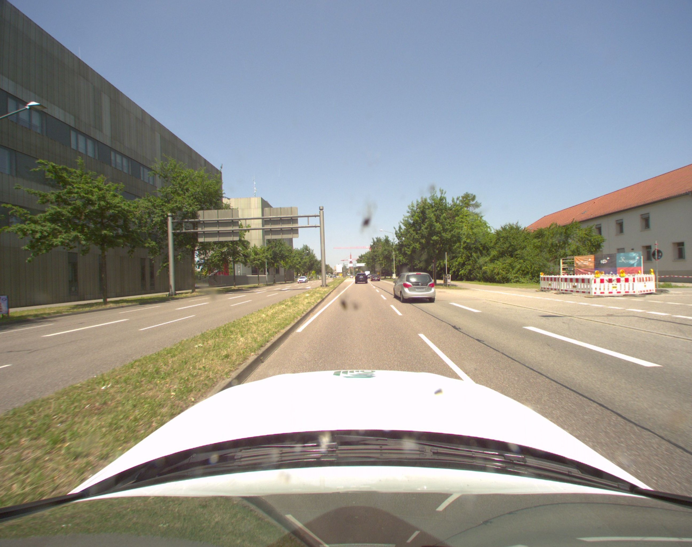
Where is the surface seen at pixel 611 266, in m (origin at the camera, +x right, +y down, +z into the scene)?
(21.07, -0.41, 20.93)

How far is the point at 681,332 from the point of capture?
6215 mm

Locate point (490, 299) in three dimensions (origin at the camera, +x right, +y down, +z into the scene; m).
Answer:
(7.76, 1.49, 14.36)

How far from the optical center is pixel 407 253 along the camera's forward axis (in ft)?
122

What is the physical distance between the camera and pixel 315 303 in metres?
12.0

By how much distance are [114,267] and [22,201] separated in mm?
8551

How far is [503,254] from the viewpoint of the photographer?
109 ft

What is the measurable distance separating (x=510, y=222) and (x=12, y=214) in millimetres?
42420

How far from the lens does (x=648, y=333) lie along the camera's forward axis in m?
6.21

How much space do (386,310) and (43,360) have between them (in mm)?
9416

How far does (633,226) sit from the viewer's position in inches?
1171

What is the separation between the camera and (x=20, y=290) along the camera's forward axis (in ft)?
61.5

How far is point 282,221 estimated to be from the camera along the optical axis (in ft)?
82.5

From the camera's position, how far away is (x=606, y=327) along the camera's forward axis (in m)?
6.96

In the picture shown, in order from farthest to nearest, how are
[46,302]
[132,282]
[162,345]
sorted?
1. [132,282]
2. [46,302]
3. [162,345]

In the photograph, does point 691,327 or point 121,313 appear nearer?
point 691,327

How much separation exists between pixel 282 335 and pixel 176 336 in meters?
2.99

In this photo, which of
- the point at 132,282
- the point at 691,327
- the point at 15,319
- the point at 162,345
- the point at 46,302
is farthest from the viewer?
the point at 132,282

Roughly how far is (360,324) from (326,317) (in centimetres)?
186

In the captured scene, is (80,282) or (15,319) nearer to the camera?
(15,319)

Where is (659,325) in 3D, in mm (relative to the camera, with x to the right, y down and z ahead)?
(8256, 1421, 6932)

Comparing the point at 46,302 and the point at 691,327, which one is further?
the point at 46,302

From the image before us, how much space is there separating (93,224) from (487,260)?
38593 mm
